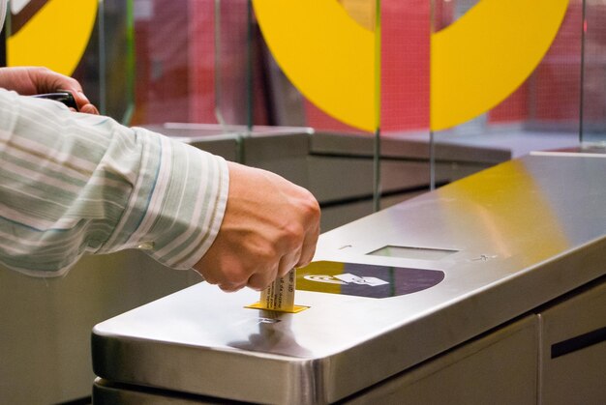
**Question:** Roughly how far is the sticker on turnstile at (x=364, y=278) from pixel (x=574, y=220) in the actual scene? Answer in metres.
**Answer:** Approximately 0.295 metres.

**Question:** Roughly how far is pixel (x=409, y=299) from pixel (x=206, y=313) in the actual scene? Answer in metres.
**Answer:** Approximately 0.183 metres.

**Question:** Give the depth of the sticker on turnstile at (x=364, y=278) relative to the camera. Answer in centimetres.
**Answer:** It's roughly 147.8 centimetres from the lens.

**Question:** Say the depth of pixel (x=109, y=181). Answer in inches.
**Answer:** 47.8 inches from the camera.

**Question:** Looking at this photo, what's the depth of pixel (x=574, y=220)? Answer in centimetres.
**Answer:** Roughly 165.4 centimetres from the viewpoint.

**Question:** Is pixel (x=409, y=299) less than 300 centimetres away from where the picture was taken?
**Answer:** Yes.

